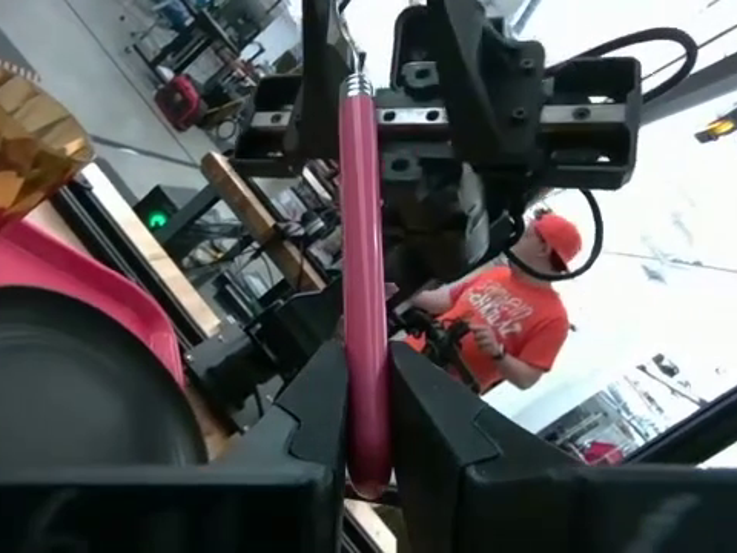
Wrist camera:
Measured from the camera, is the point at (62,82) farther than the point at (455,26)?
Yes.

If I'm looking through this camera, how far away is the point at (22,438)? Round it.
From where the picture was taken, the point at (22,438) is about 33 cm away.

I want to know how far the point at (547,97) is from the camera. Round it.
The distance from the camera to the point at (547,97) is 23 cm.

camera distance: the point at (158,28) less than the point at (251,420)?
No.

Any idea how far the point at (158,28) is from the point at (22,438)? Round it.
distance from the point at (158,28) to the point at (22,438) is roughly 631 cm

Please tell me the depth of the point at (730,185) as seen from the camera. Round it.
The point at (730,185) has a depth from the camera of 350 cm.

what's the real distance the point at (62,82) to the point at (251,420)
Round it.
Straight-line distance, the point at (62,82) to the point at (251,420): 365 cm.

